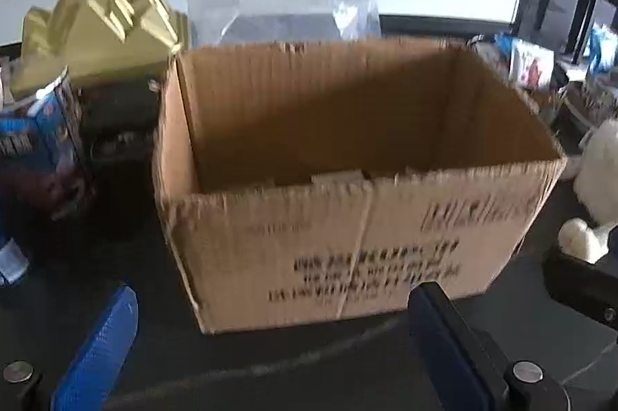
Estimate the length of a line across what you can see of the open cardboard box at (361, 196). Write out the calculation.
True span ≈ 20.6 cm
Endpoints: (348, 41), (372, 315)
Span in pixels = √((372 − 348)² + (315 − 41)²) = 275 px
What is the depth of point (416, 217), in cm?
21.5
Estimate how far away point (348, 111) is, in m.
0.343
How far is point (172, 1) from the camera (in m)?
1.262
